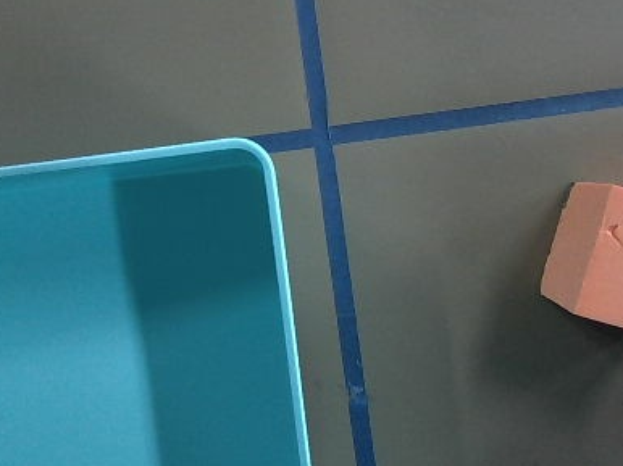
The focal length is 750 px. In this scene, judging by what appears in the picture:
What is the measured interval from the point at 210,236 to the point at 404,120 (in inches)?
4.56

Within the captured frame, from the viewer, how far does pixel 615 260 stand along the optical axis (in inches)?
12.97

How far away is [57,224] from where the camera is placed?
388 millimetres

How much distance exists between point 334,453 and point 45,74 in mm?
244

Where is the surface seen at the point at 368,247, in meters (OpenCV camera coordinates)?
(0.030, 0.007, 0.389)

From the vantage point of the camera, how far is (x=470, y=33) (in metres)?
0.377

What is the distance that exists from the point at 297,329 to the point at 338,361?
0.088 ft

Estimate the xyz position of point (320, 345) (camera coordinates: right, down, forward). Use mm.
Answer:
(5, 58, 394)

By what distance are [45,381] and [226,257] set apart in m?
0.111

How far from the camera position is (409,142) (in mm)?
383

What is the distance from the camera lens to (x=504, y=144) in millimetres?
383

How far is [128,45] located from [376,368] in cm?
20.9

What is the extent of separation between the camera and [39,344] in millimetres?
394

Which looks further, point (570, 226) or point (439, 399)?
point (439, 399)

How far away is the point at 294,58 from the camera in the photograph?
0.379 meters

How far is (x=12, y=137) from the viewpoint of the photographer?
385 mm

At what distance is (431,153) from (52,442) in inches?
9.60

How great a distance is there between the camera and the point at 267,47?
0.379m

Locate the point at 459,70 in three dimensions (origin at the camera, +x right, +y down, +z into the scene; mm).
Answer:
(76, -84, 379)

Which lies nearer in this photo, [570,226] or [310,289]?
[570,226]
